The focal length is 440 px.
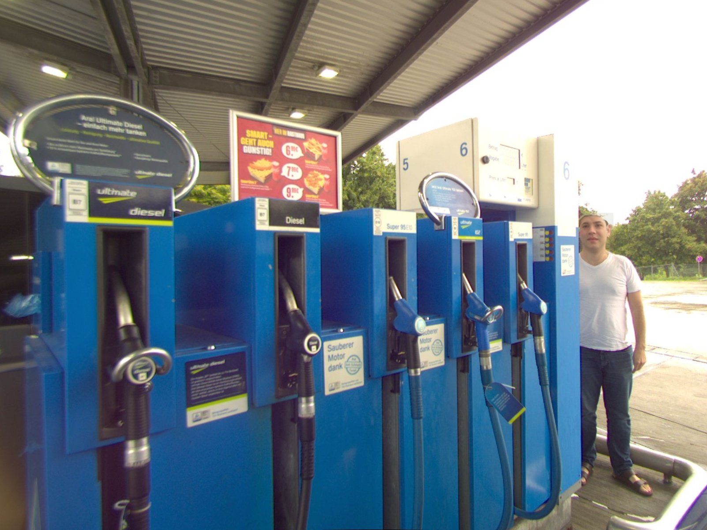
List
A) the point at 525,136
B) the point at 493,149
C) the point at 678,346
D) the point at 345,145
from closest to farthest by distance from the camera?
the point at 345,145 < the point at 525,136 < the point at 493,149 < the point at 678,346

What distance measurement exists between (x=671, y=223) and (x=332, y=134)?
56.3 meters

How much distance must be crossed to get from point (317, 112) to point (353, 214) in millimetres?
394

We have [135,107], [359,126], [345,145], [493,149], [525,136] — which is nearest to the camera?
[135,107]

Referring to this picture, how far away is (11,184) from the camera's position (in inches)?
74.6

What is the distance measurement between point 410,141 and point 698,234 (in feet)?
193

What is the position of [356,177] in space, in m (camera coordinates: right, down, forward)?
(0.01, -0.32, 1.64)

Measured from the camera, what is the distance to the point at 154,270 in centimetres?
127

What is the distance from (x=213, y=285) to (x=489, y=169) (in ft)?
5.13

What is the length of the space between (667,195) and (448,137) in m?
62.3

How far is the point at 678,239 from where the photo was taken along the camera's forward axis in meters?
45.8

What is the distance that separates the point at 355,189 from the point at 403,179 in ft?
2.21

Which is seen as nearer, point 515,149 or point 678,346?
point 515,149

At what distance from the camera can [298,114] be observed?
5.01 ft

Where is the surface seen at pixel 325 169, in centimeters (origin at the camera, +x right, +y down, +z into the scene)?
(-10, -33, 158)

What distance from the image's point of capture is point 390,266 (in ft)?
6.19

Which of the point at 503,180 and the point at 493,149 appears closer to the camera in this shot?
the point at 503,180

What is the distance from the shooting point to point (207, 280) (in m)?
2.23

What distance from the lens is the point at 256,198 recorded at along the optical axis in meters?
1.41

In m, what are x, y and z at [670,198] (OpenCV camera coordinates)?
(36.23, -7.30, 48.15)

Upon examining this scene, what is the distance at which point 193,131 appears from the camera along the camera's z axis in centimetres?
107

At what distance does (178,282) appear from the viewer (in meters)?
2.24
